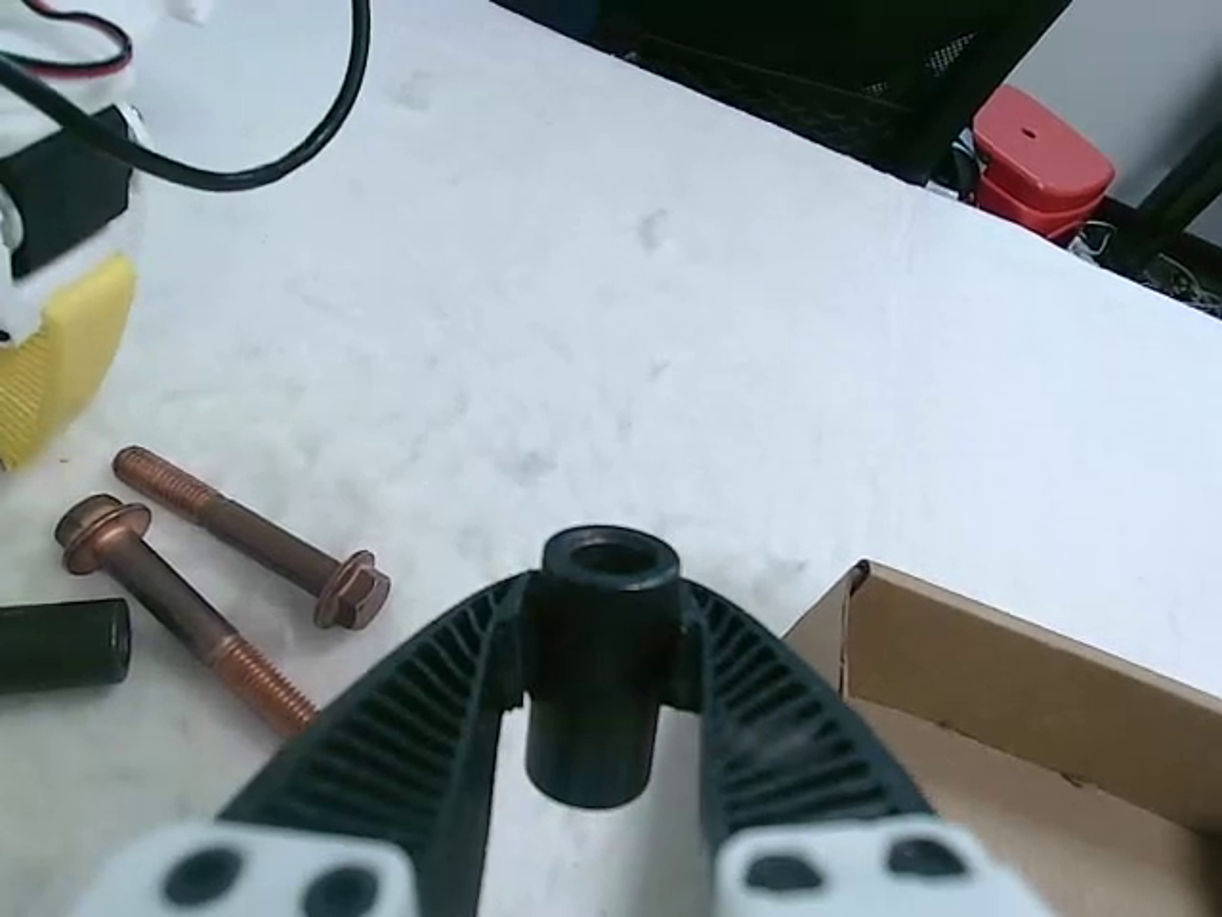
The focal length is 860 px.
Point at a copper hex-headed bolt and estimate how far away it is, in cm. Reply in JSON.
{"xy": [100, 533], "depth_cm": 19.5}
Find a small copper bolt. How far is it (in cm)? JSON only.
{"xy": [350, 587], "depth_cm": 20.7}
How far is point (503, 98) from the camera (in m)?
0.395
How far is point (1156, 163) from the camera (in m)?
1.901
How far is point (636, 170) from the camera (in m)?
0.392
